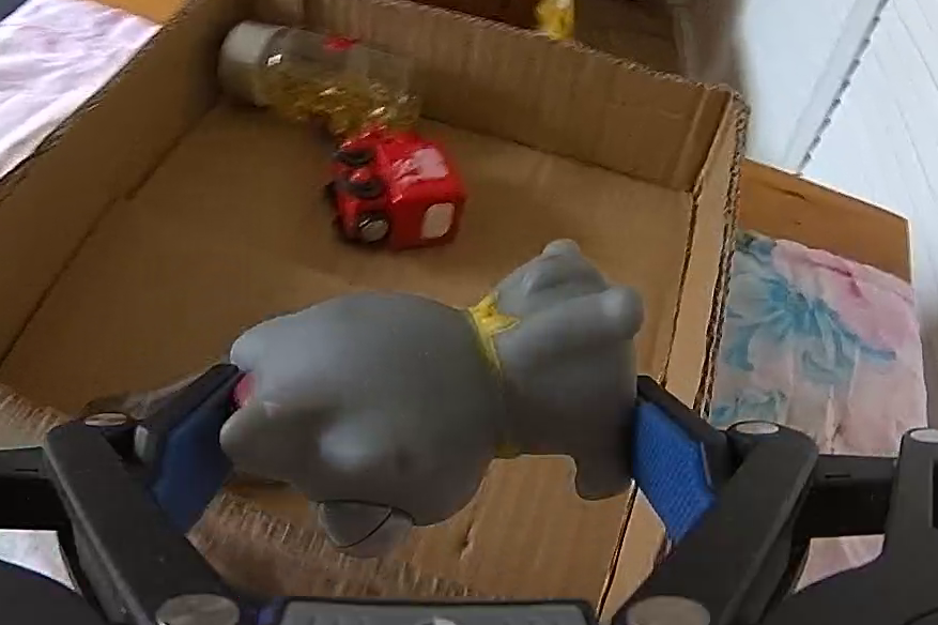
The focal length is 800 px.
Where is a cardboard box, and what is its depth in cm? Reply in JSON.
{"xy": [168, 222], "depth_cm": 33.8}
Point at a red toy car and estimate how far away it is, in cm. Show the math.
Pixel: (399, 193)
Edge pixels: (333, 180), (465, 201)
Span in pixels = √((465 − 333)² + (201 − 180)²) = 134 px
Real span ≈ 5.5 cm
Depth = focal length × real span ÷ span in pixels = 800 × 5.5 ÷ 134 = 32.8 cm
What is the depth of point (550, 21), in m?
1.029
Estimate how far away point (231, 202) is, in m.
0.350
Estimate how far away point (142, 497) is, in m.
0.075
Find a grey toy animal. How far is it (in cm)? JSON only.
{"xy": [382, 400], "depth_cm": 10.9}
